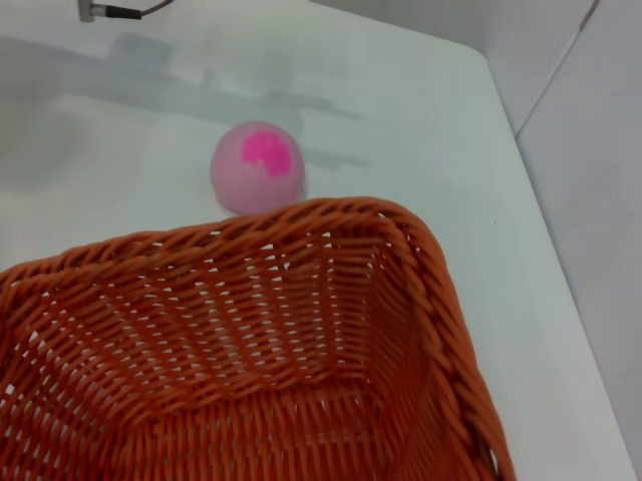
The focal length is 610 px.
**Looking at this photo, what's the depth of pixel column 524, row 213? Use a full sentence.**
Measured from the camera, pixel column 524, row 213 is 51.0 cm away.

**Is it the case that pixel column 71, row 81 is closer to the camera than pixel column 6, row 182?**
No

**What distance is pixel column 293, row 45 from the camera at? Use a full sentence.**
From where the picture was taken, pixel column 293, row 45 is about 60.3 cm away.

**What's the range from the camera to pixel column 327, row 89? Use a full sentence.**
In camera coordinates, pixel column 327, row 89 has a depth of 56.4 cm.

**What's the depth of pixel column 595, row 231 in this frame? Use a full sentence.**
The photo places pixel column 595, row 231 at a depth of 43.7 cm.

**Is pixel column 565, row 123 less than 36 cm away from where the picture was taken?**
No

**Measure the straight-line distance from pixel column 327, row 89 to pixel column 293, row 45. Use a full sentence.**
As the crow flies, pixel column 327, row 89 to pixel column 293, row 45 is 7.4 cm.

